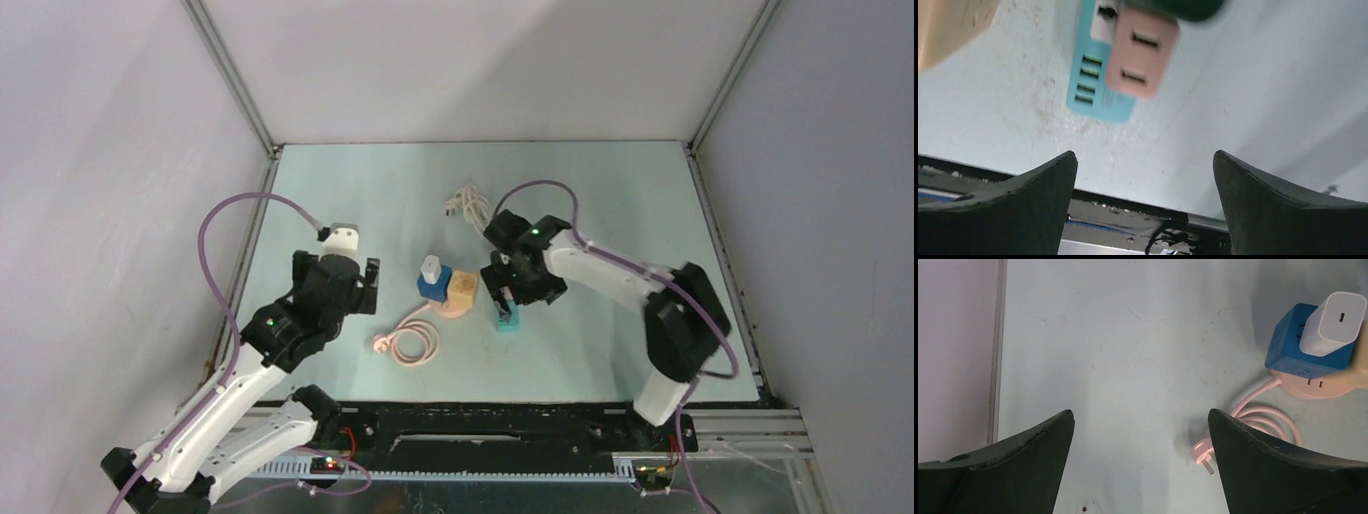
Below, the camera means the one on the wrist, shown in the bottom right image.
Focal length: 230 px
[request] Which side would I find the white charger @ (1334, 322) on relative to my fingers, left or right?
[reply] The answer is right.
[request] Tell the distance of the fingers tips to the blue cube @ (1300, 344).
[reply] Roughly 7.2 inches.
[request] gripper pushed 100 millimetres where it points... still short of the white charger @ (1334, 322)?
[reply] no
